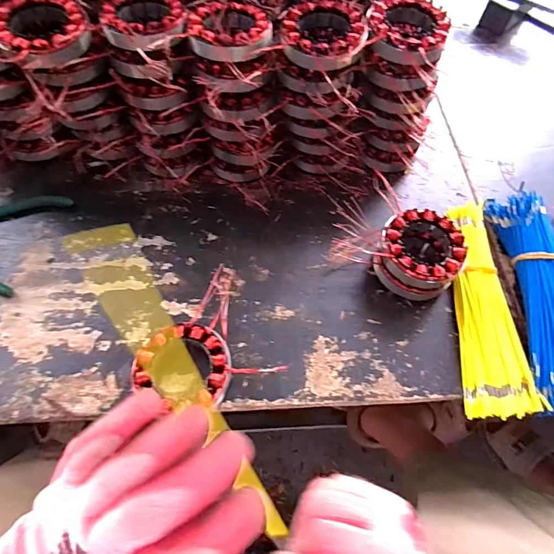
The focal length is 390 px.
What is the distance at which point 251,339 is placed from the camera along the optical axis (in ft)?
1.381

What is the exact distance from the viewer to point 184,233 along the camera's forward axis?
47.6 centimetres

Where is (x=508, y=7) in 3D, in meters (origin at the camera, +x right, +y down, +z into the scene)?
(0.415, -0.486, 0.640)

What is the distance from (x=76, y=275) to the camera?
1.464 ft

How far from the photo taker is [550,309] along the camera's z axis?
1.377 ft

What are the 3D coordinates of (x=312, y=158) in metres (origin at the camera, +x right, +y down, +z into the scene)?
(0.046, -0.160, 0.501)

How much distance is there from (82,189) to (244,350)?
0.966ft

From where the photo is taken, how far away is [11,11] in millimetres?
361

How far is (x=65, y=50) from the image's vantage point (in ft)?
1.169

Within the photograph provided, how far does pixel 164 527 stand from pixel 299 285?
0.975 ft

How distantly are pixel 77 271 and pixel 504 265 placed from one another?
504mm

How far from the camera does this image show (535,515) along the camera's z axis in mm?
465

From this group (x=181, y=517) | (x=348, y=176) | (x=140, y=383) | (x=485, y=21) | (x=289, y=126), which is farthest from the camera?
(x=485, y=21)

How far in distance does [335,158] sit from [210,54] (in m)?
0.195

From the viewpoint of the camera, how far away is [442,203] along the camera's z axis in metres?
0.506

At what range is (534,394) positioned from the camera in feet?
1.310

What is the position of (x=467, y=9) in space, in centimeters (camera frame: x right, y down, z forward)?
(37.9, -53.6, 71.3)

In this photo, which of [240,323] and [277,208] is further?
[277,208]

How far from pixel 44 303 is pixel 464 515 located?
1.684 feet

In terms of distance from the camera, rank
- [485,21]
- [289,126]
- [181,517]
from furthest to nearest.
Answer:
[485,21], [289,126], [181,517]

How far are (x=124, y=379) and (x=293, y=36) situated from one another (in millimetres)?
378

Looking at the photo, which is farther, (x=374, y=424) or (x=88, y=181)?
(x=374, y=424)
